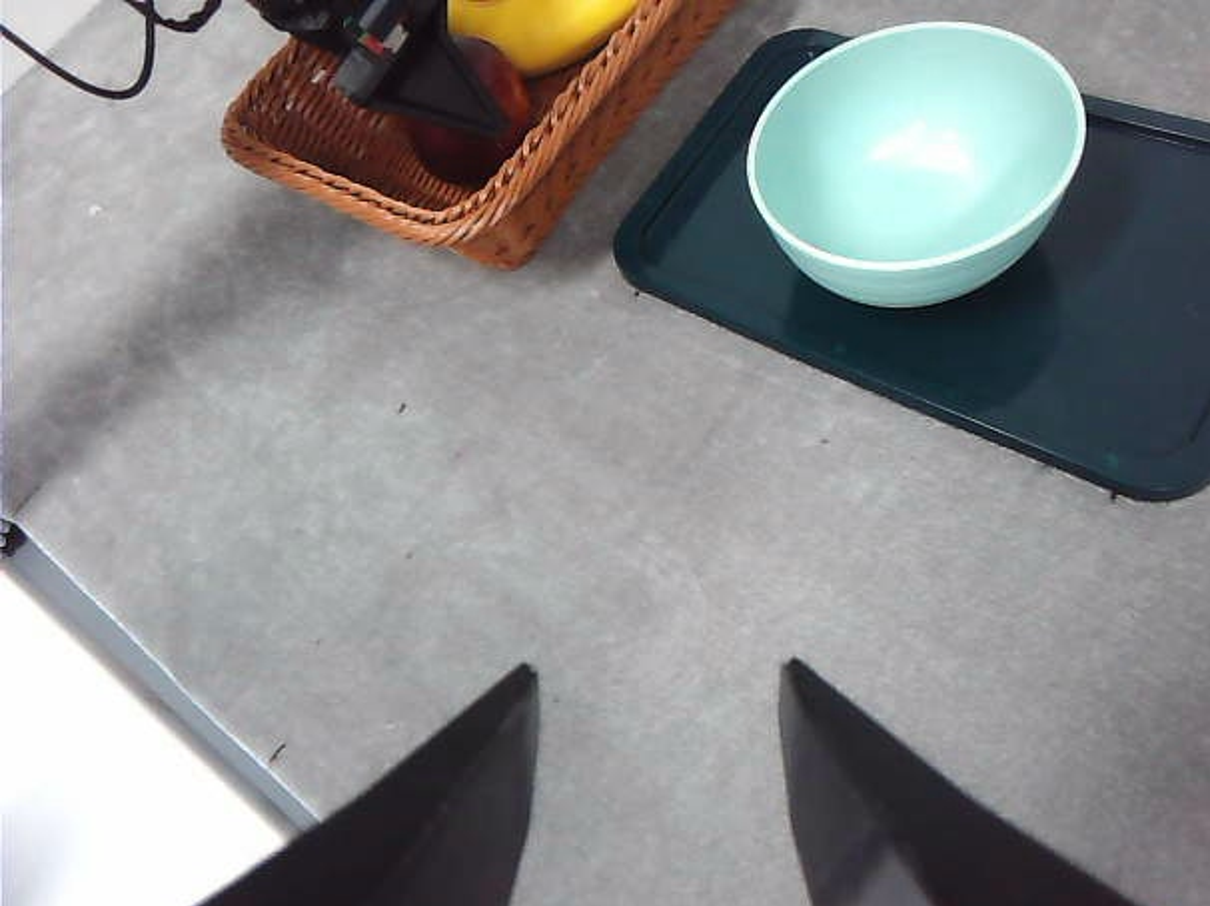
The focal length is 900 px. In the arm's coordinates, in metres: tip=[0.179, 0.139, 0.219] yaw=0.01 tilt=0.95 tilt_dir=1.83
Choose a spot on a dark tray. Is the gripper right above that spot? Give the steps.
Dark tray: at (1115, 358)
Spot straight below the gripper: (848, 876)
Error right in the picture ≈ 0.116 m
Error up in the picture ≈ 0.173 m
Picture right, in the arm's axes = (cos(yaw), sin(yaw)) = (cos(0.01), sin(0.01)) = (1.000, 0.010)
Picture up, in the arm's axes = (-sin(yaw), cos(yaw)) = (-0.010, 1.000)
Move = error right × picture right + error up × picture up = 0.116 × (1.000, 0.010) + 0.173 × (-0.010, 1.000) = (0.114, 0.174) m
Goal = tip + move = (0.179, 0.139) + (0.114, 0.174) = (0.293, 0.313) m
Length of the move = √(0.114² + 0.174²) = 0.208 m
Lined up (within 0.02 m)? 0.208 ≥ 0.02, so no
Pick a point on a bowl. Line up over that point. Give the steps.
Bowl: at (911, 160)
Spot straight below the gripper: (848, 876)
Error right in the picture ≈ 0.058 m
Error up in the picture ≈ 0.277 m
Picture right, in the arm's axes = (cos(yaw), sin(yaw)) = (cos(0.01), sin(0.01)) = (1.000, 0.010)
Picture up, in the arm's axes = (-sin(yaw), cos(yaw)) = (-0.010, 1.000)
Move = error right × picture right + error up × picture up = 0.058 × (1.000, 0.010) + 0.277 × (-0.010, 1.000) = (0.055, 0.278) m
Goal = tip + move = (0.179, 0.139) + (0.055, 0.278) = (0.234, 0.417) m
Length of the move = √(0.055² + 0.278²) = 0.283 m
Already lined up (within 0.02 m)? 0.283 ≥ 0.02, so no
